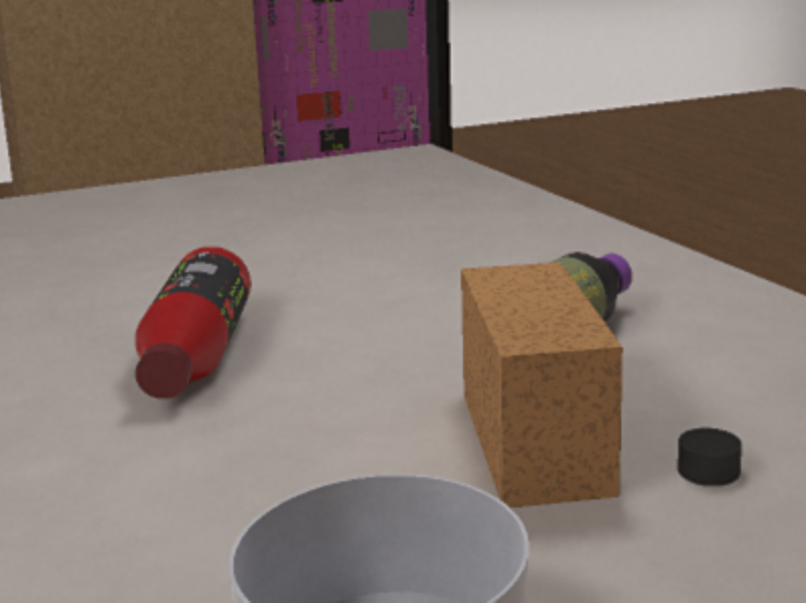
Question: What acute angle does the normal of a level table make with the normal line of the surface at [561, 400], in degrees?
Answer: 90 deg

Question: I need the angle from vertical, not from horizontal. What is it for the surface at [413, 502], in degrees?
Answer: 4 deg

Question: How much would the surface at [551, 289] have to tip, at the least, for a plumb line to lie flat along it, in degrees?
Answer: 90 deg

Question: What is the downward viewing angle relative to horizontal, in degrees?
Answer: 20 deg

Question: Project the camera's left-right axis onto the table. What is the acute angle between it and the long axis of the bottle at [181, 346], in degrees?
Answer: 89 deg

